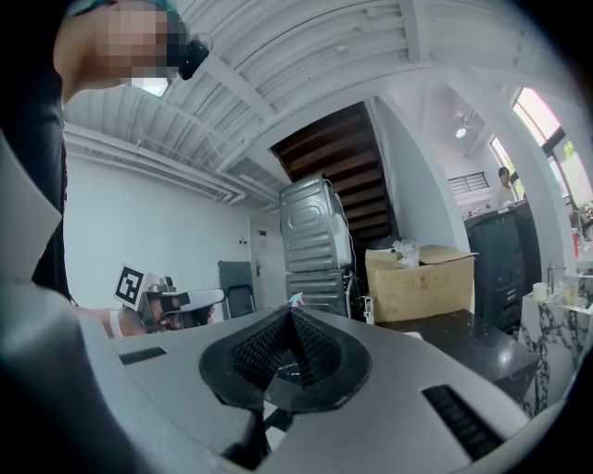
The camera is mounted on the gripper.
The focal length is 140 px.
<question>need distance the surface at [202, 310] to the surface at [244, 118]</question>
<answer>approximately 1.95 m</answer>
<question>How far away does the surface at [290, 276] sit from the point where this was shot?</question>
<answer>approximately 1.19 m</answer>
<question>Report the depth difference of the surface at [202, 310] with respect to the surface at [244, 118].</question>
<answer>approximately -1.12 m</answer>
